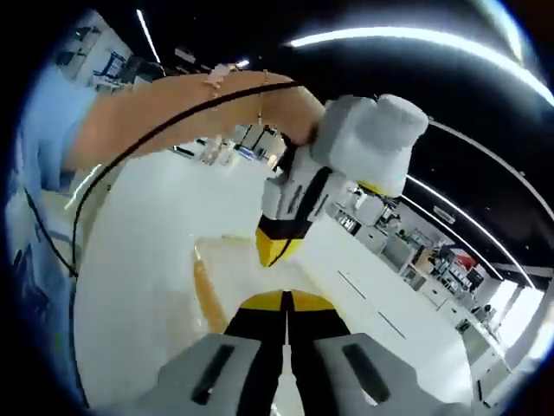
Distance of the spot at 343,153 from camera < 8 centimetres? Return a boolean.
False
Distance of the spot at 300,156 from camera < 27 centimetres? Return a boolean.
True
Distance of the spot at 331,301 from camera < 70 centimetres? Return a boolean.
True
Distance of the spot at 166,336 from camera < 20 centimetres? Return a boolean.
True
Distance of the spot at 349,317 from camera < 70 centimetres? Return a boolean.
True
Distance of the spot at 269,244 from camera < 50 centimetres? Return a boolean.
True
